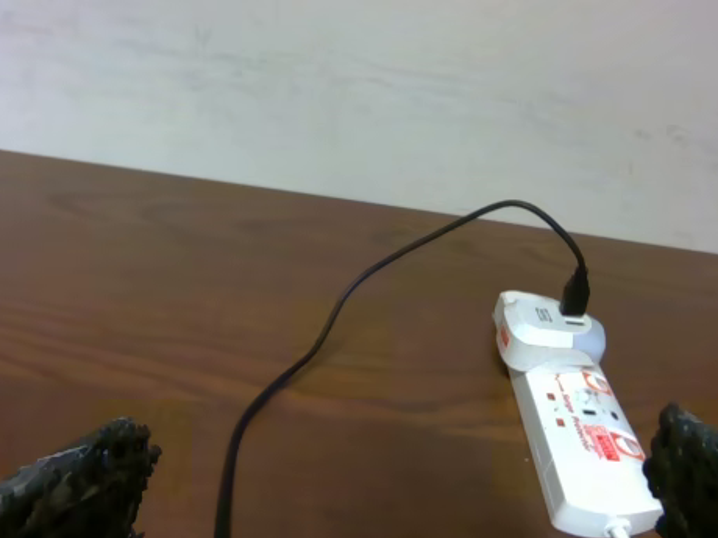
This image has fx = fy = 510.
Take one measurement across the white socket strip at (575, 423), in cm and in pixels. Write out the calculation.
Physical size: about 6.3 cm
Opposite edges: (528, 439), (622, 409)
Size in pixels = sqrt((622 - 528)^2 + (439 - 409)^2) = 99 px
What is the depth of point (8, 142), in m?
0.594
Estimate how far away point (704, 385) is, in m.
0.400
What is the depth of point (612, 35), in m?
0.520
